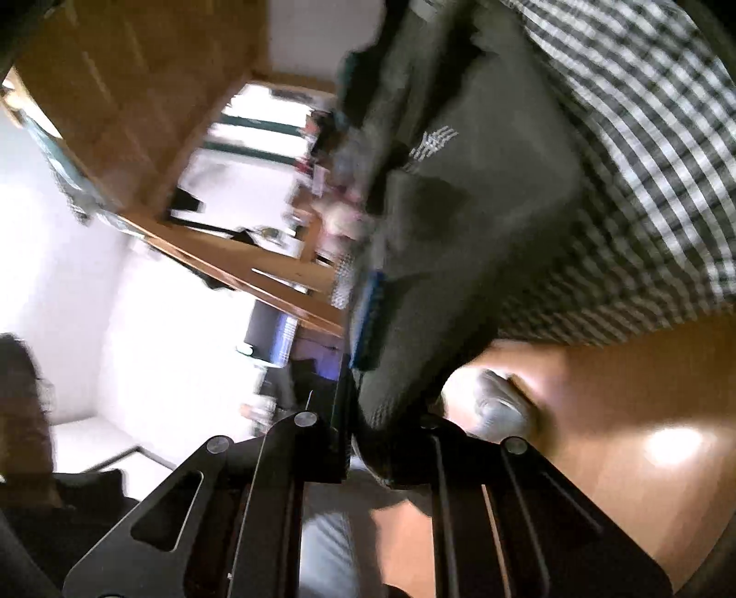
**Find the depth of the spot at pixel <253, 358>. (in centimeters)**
240.2 centimeters

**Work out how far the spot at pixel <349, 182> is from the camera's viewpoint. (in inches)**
42.7 inches

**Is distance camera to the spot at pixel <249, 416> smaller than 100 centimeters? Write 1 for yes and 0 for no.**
0

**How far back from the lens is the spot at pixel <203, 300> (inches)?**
96.5 inches

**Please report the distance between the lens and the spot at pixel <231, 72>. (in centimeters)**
106.5 centimeters

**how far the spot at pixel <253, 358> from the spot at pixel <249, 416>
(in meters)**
0.578 meters

